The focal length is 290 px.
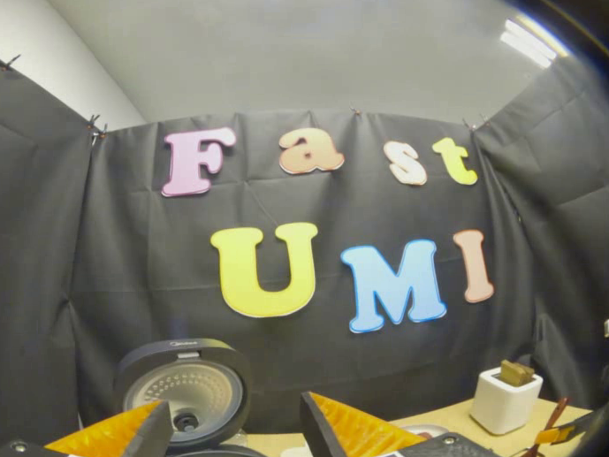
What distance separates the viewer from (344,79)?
2.444 meters

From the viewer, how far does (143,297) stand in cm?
80.3

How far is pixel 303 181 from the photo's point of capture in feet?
3.536

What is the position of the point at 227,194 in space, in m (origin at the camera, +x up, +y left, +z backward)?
(0.146, 0.281, -1.017)

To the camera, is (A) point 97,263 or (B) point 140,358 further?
(A) point 97,263

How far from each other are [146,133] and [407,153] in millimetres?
1211

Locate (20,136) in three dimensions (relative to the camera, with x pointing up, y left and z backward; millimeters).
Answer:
(448, 983, -583)

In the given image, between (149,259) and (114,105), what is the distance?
228.1 centimetres

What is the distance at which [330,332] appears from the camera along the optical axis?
33.67 inches

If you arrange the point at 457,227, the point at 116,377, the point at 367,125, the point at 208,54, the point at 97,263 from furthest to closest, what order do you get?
1. the point at 208,54
2. the point at 367,125
3. the point at 457,227
4. the point at 97,263
5. the point at 116,377

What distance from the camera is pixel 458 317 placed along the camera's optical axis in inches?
36.04

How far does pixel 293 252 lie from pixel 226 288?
0.843 feet

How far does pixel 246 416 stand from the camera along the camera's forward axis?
41.6cm

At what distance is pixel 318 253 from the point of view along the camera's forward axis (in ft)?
3.152

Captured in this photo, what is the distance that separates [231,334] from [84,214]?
2.651 feet

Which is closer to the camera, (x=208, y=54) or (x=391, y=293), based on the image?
(x=391, y=293)

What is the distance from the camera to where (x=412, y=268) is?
0.973 meters

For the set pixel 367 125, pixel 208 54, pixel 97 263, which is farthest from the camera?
pixel 208 54

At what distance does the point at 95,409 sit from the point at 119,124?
2.723 meters

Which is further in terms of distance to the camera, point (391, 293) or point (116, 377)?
point (391, 293)

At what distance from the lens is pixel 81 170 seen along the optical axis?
3.083ft

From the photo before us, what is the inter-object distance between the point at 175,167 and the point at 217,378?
0.951m

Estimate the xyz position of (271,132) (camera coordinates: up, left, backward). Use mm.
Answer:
(487, 124, -1185)
